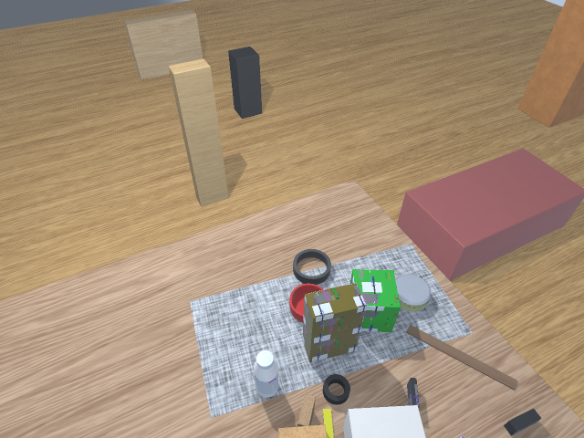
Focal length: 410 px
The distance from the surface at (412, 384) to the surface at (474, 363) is 15.9 centimeters.
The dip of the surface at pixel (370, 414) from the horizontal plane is 0°.
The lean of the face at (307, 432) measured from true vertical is 90°.
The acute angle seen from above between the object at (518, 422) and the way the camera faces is 67°.
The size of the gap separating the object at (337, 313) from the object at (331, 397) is 4.2 centimeters.
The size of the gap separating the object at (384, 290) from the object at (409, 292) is 1.0 centimeters.
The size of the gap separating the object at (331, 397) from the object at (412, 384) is 11.3 centimeters.
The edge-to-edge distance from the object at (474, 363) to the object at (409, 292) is 3.2 centimeters.
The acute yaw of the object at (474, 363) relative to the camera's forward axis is 57°.
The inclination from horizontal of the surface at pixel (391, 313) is 90°.
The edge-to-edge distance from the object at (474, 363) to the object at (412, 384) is 10.1 centimeters.
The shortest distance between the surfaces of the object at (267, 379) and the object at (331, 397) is 8.7 centimeters.
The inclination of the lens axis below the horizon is 46°.
